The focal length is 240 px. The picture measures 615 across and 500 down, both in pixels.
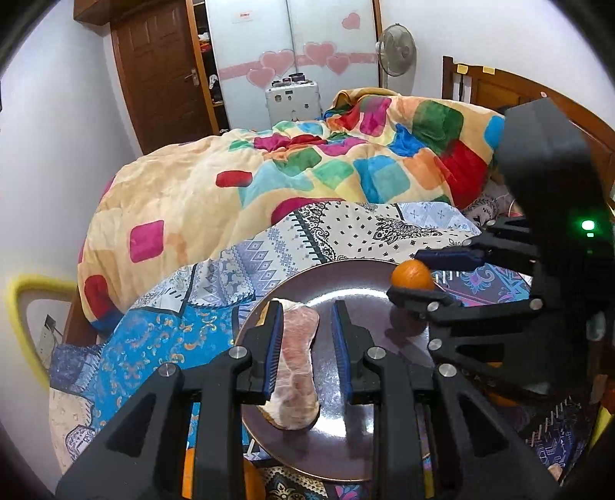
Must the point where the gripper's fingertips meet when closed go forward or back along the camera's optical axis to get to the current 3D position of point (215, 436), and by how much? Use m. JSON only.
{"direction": "back", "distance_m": 0.089}

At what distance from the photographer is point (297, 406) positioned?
0.135 meters

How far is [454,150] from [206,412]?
0.652 m

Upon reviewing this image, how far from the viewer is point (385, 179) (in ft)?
1.542

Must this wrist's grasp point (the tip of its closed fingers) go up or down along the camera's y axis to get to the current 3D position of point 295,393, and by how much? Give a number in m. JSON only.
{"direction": "down", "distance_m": 0.067}

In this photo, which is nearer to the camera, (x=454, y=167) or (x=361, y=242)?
(x=361, y=242)

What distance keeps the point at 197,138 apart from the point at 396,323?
2541mm

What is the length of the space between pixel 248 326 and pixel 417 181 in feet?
1.443

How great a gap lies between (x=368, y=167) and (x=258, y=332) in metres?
0.484

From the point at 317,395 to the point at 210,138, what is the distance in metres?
0.875

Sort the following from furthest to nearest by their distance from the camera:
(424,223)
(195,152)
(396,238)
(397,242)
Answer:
(195,152)
(424,223)
(396,238)
(397,242)

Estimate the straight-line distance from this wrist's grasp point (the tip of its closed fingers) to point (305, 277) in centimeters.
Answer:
10.0

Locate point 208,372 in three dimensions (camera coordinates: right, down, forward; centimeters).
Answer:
(-3.3, 4.1, 6.5)

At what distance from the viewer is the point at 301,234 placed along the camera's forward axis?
0.341 metres

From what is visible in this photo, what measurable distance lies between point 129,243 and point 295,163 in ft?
1.400

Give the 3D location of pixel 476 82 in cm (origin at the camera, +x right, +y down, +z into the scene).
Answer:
(98.9, -97.3, 85.6)

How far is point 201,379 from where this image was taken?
0.066m

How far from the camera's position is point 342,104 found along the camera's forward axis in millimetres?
897

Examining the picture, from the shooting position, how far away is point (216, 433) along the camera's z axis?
1.66 inches

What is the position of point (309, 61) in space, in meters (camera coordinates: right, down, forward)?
(0.010, -1.485, 1.457)

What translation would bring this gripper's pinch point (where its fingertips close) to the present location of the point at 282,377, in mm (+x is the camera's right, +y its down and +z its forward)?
(-18, 57, 18)

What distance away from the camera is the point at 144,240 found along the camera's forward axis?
1.275 ft

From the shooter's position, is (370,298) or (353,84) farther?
(353,84)

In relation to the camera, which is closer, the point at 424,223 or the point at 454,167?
the point at 424,223

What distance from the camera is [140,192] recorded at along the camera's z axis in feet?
1.520

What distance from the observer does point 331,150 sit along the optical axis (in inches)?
22.68

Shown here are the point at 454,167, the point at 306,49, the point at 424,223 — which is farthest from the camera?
the point at 306,49
